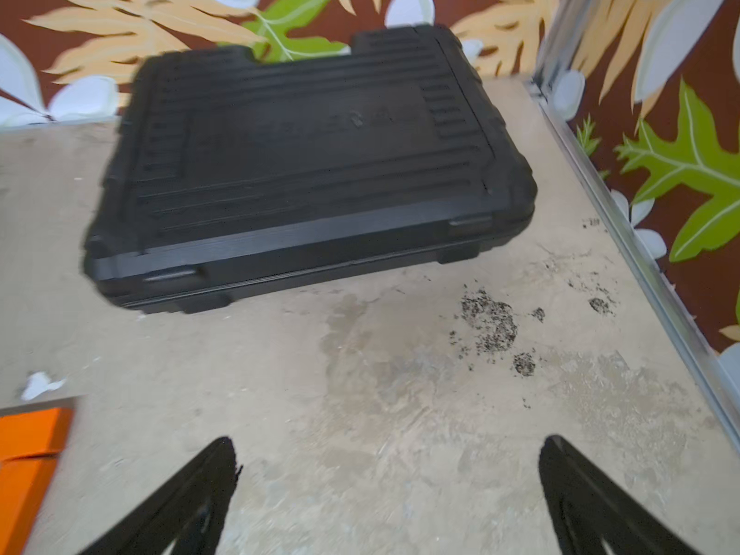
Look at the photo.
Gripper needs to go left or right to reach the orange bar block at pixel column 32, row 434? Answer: Left
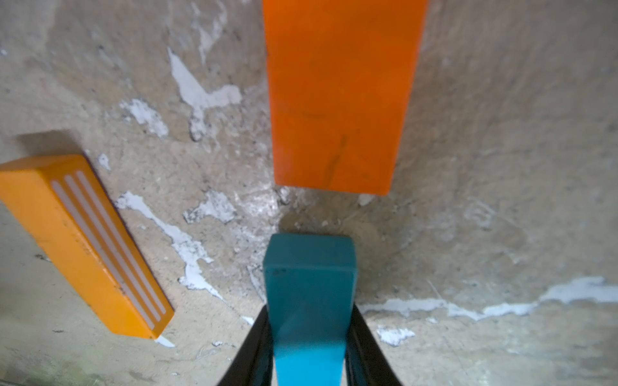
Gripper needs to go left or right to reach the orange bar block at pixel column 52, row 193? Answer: Left
